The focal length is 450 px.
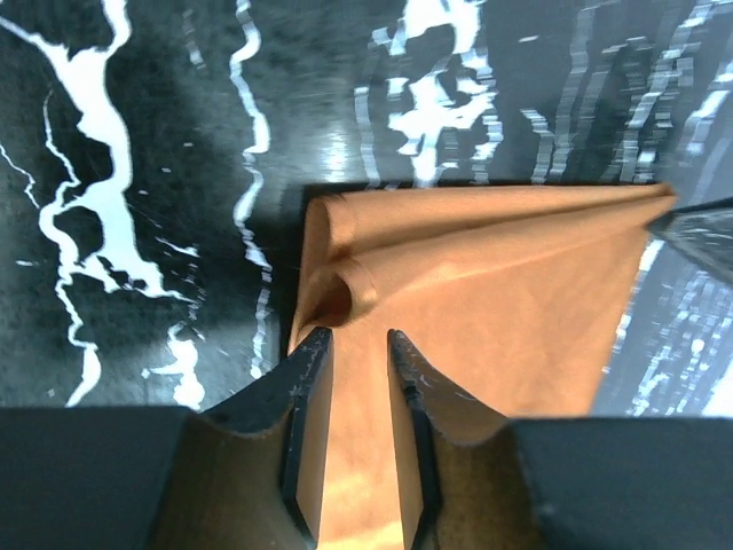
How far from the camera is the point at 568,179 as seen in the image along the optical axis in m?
0.213

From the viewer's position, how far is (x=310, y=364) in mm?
106

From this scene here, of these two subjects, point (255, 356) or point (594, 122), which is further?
point (594, 122)

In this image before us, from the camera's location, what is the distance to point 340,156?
0.463 ft

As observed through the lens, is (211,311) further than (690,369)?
No

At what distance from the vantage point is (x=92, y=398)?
0.129 meters

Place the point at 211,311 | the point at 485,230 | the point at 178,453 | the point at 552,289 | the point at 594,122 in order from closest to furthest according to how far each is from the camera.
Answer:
the point at 178,453 → the point at 211,311 → the point at 485,230 → the point at 594,122 → the point at 552,289

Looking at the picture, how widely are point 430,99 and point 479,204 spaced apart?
0.047 m

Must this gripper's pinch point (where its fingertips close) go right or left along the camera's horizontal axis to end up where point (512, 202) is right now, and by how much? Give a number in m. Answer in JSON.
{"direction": "right", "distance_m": 0.063}

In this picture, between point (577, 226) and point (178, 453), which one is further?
point (577, 226)

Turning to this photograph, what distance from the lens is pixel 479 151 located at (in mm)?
173

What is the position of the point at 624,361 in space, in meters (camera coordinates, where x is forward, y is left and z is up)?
(0.362, -0.210, -0.067)

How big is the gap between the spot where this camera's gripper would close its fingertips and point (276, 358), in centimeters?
3.5

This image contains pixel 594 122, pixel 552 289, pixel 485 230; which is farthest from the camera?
pixel 552 289

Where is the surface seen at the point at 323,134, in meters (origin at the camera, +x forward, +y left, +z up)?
(0.135, 0.014, 0.044)

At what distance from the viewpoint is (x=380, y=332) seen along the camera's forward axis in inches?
7.26

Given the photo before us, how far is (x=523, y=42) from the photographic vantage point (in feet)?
0.535

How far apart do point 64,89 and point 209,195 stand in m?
0.039

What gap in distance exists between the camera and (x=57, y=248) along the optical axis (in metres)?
0.109

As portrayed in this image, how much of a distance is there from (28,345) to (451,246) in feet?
0.440

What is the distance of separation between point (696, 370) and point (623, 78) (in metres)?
0.446

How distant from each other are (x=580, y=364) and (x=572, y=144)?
165 mm

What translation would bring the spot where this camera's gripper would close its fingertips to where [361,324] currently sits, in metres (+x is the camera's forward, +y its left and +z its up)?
(0.026, 0.001, 0.001)

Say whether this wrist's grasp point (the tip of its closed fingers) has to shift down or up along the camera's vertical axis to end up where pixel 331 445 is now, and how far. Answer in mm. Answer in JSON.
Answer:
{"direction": "down", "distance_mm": 54}

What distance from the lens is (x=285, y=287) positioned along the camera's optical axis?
5.92 inches

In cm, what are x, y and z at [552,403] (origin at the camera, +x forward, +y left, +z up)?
(30.3, -12.6, -8.5)

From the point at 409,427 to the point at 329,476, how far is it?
14.1 centimetres
